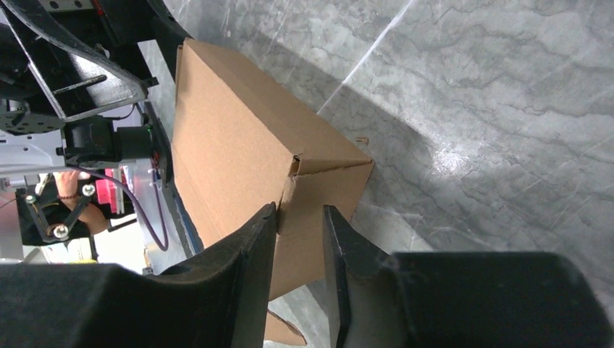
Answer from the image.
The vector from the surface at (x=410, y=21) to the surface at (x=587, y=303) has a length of 13.5 centimetres.
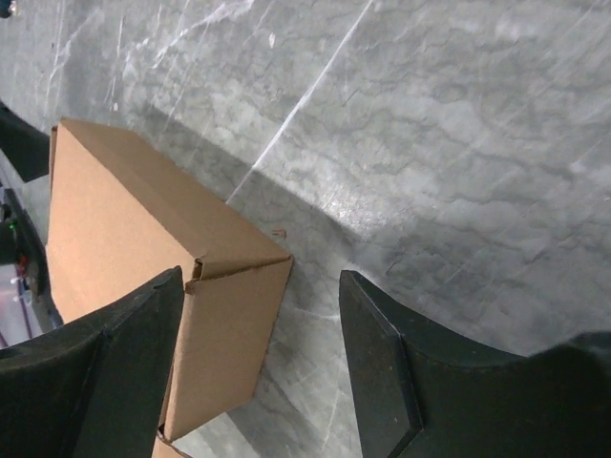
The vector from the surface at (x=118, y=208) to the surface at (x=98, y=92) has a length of 18.2 centimetres.
